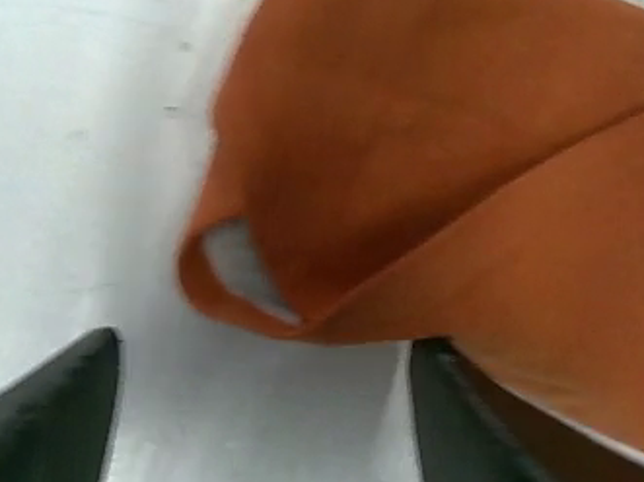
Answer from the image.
- the spot at x=148, y=181 range from camera (centimetres): 15.5
- the spot at x=240, y=140 depth from viewpoint (centimetres): 15.0
- depth order the spot at x=448, y=409 vs the spot at x=141, y=32 - farther: spot at x=141, y=32
- dist the spot at x=141, y=32 to the spot at x=148, y=181 (centimetres): 3.0
- farther one between the spot at x=34, y=414 and the spot at x=226, y=403: spot at x=226, y=403
